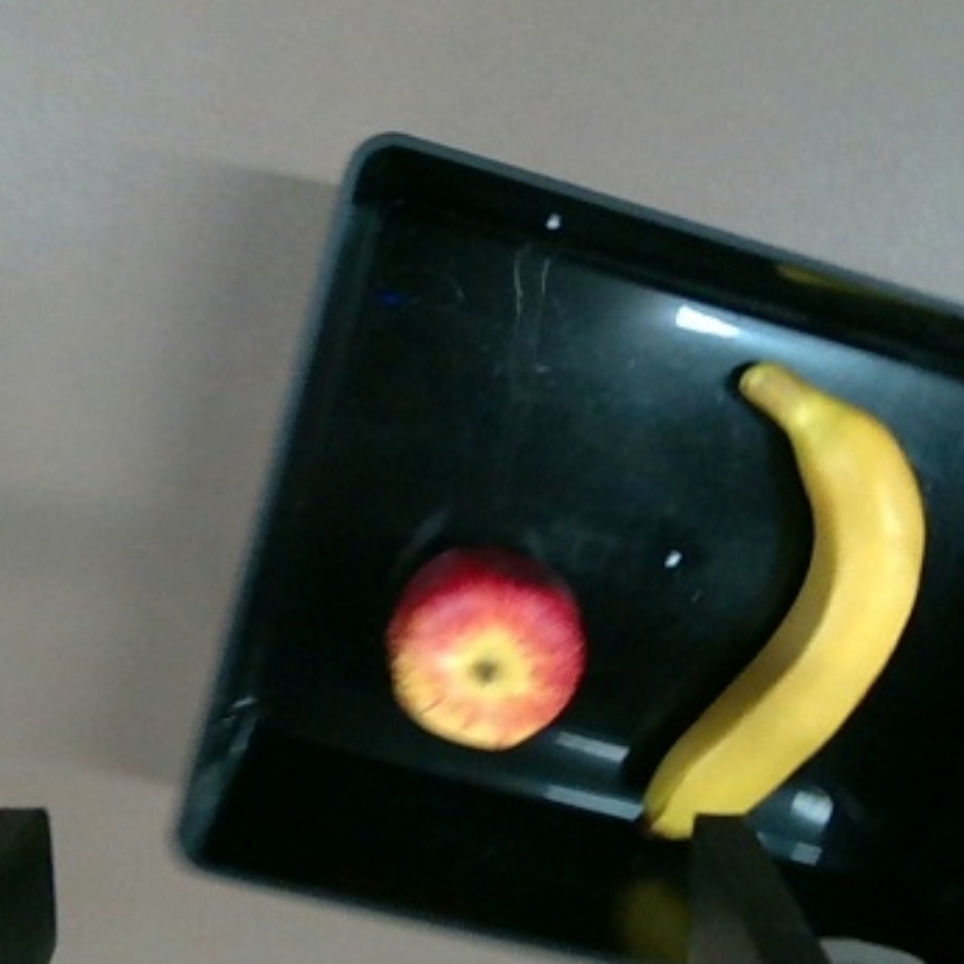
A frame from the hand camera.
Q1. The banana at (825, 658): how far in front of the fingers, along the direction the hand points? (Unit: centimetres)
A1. roughly 24.0 centimetres

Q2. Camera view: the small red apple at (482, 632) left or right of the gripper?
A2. right

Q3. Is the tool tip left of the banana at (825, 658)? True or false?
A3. true

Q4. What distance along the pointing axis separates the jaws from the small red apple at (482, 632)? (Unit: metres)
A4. roughly 0.212 metres

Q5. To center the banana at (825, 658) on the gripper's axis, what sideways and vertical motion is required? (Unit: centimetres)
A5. 15.5 centimetres to the right and 3.3 centimetres down

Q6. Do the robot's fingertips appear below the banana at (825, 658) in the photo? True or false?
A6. true

